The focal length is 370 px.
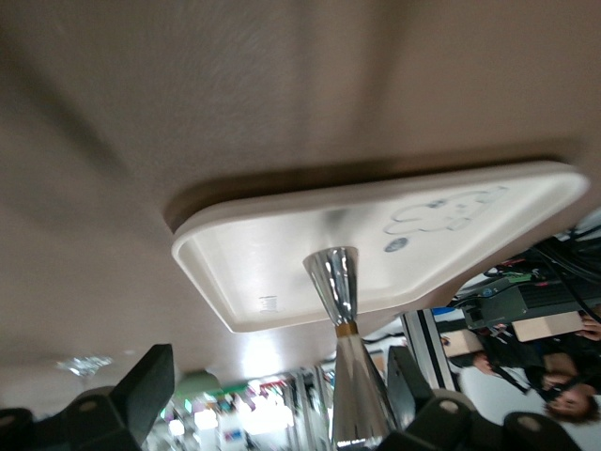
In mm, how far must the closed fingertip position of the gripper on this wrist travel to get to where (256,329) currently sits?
270

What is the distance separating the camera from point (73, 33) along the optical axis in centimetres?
8.3

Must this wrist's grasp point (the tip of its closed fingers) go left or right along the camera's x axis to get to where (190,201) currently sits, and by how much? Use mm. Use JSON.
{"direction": "left", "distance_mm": 40}

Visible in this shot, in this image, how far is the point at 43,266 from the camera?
0.194 metres

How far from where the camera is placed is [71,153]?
0.389 ft

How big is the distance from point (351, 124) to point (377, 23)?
40 mm

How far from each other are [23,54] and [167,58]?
3.2 centimetres

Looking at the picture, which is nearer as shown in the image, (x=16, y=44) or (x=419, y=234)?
(x=16, y=44)

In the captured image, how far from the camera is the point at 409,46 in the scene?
10.4 centimetres

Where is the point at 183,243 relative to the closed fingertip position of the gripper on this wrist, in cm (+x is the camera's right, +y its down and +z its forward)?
(-4.7, -5.5, 0.9)

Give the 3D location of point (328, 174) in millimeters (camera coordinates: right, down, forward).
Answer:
(11, -24, 161)

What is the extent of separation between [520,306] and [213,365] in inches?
26.67

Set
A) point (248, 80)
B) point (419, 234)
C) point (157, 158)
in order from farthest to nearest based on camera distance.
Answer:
point (419, 234) → point (157, 158) → point (248, 80)

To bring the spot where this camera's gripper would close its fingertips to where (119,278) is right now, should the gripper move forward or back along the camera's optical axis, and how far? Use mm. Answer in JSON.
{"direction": "forward", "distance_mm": 67}

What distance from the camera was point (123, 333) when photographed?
14.85 inches

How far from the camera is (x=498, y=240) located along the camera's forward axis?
26.9cm

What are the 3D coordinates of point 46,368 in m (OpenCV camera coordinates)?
(-0.352, 0.191, 0.494)

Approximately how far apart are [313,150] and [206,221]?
5.6cm

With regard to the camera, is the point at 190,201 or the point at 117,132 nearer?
the point at 117,132

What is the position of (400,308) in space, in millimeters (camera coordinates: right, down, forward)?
(144, 118, 540)

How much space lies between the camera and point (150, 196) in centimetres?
15.1

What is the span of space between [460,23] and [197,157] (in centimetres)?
9.4

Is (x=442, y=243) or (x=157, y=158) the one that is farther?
(x=442, y=243)

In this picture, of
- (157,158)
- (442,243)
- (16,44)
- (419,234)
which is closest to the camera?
(16,44)

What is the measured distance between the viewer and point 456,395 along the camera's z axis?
115 millimetres

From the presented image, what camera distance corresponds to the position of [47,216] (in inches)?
5.94

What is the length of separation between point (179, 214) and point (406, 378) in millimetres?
118
